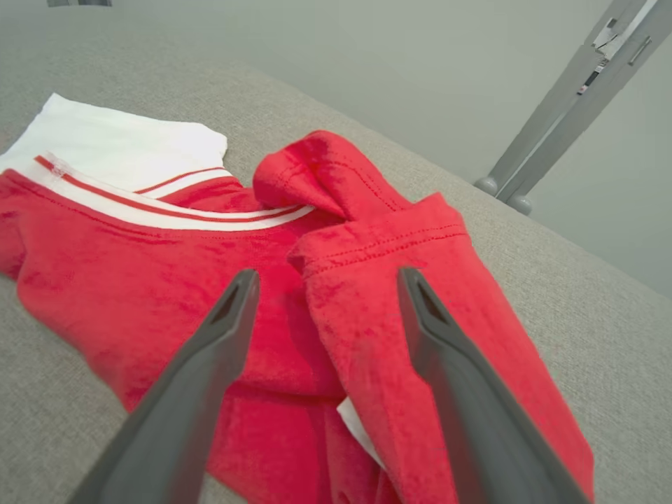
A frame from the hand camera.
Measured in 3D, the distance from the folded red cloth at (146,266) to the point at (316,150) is eleven centimetres.
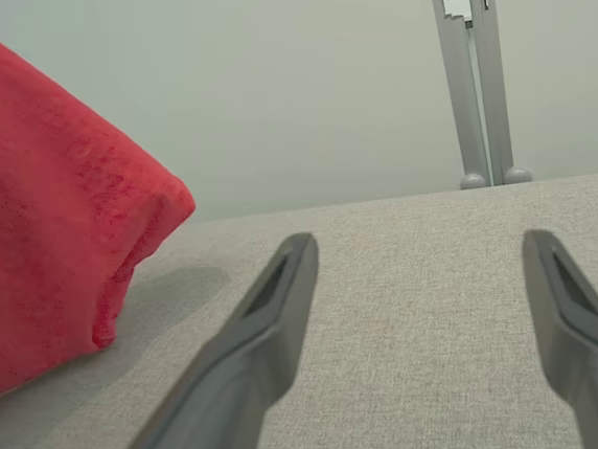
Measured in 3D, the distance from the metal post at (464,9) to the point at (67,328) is fifty-six centimetres.
